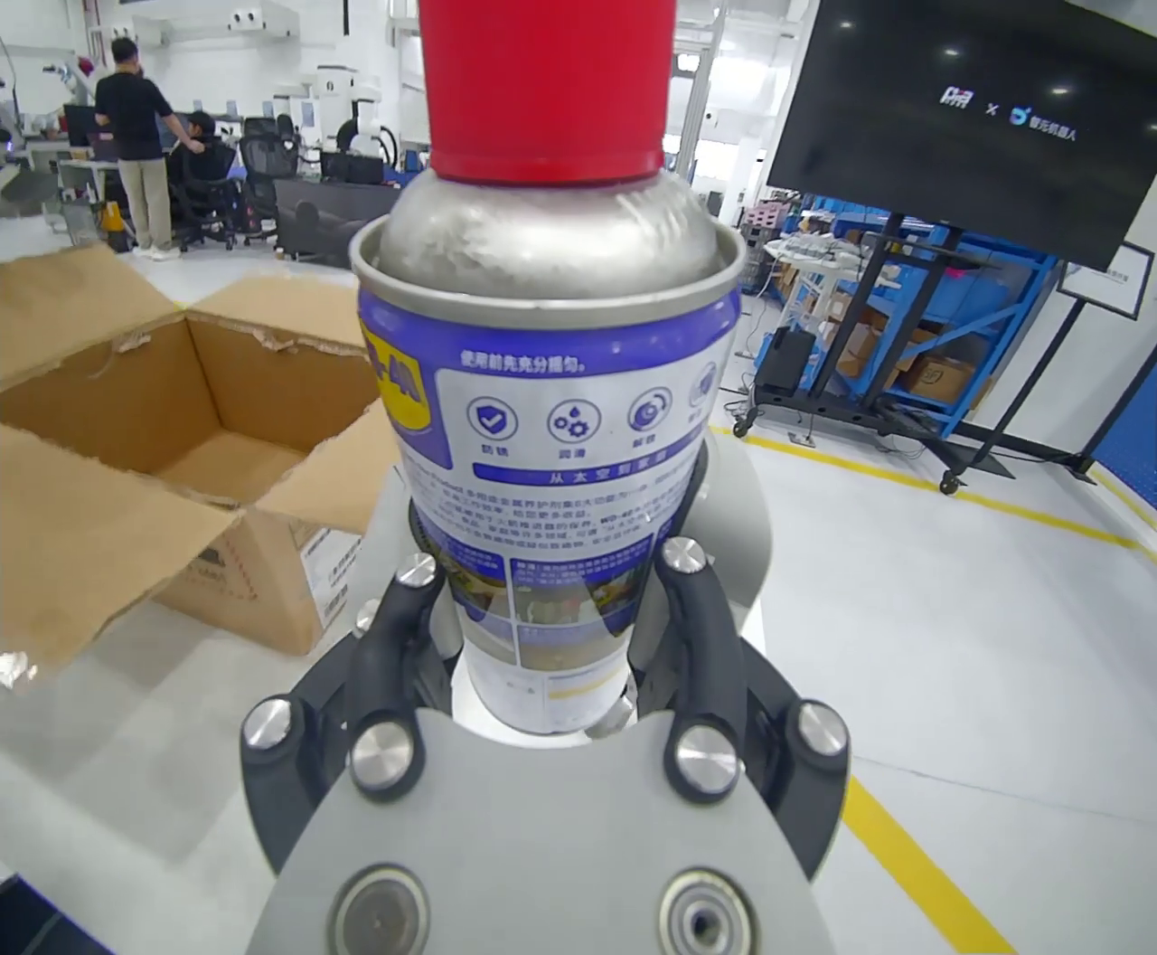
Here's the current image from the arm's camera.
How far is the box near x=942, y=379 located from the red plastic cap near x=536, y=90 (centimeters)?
315.3 cm

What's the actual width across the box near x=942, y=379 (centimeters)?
23.7 cm

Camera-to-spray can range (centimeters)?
5.4 cm

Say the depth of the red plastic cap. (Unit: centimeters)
4.8 cm

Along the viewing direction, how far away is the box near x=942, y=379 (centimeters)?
229.1 cm

